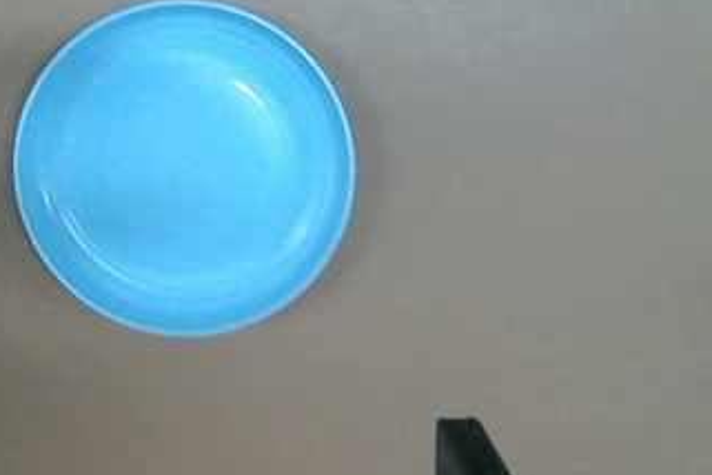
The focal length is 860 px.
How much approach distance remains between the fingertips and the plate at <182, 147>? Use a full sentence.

Counting only the direction the gripper points, the plate at <182, 147> is ahead of the jaw tips by 34.9 centimeters.

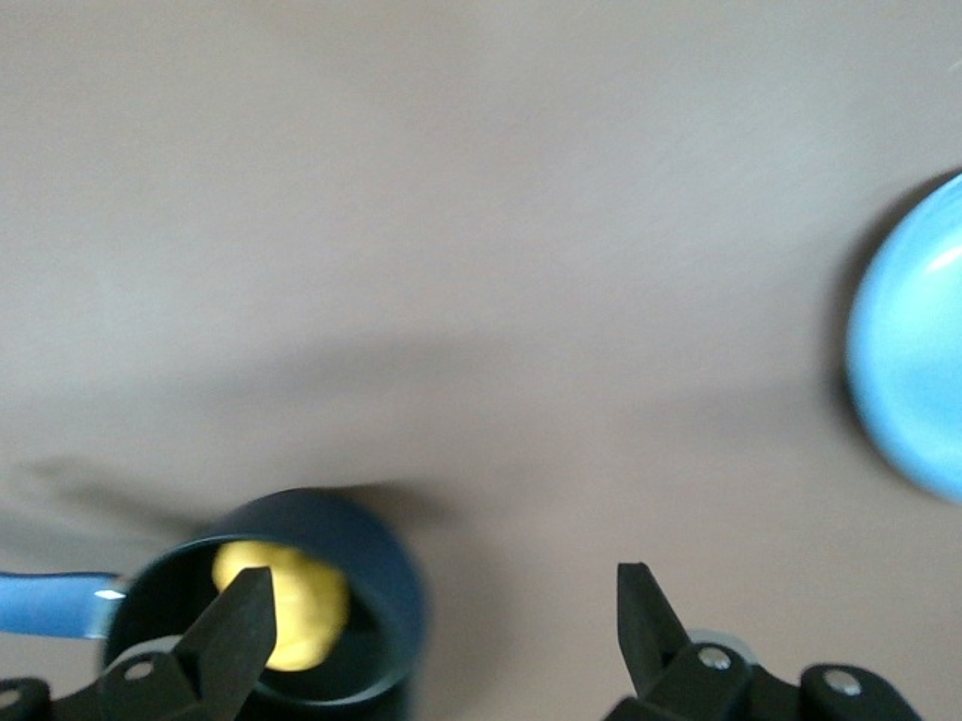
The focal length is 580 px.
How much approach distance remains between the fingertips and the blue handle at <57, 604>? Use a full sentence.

Counting only the direction the gripper points, the blue handle at <57, 604> is ahead of the jaw tips by 13.4 centimeters.

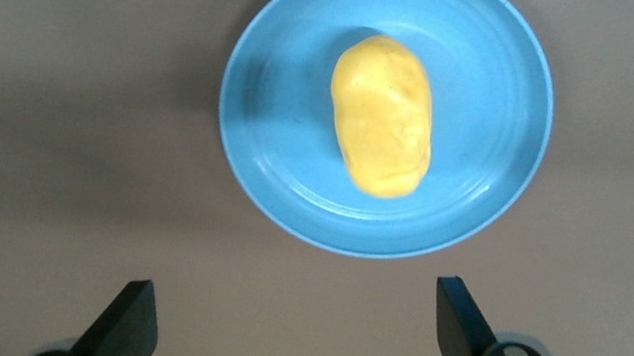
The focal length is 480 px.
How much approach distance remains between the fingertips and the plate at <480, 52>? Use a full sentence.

Counting only the direction the gripper points, the plate at <480, 52> is ahead of the jaw tips by 12.8 centimeters.

